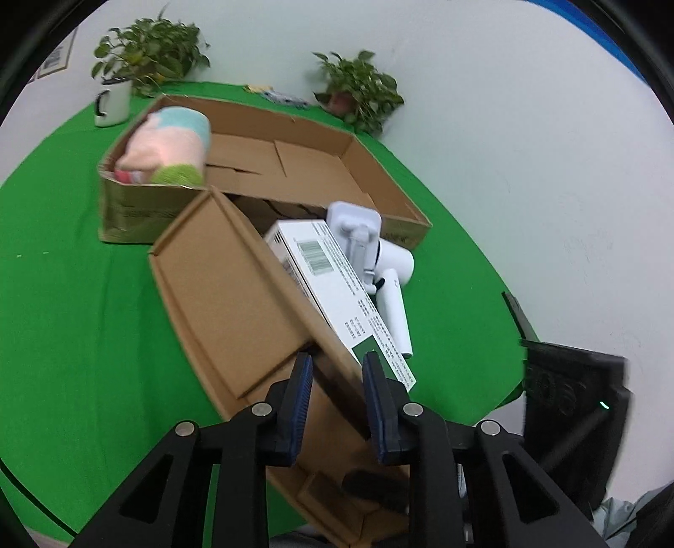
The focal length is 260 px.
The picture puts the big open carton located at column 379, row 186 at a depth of 49.4 cm.
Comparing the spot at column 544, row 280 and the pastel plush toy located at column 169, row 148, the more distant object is the spot at column 544, row 280.
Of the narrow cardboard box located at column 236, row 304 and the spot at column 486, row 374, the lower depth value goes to the narrow cardboard box located at column 236, row 304.
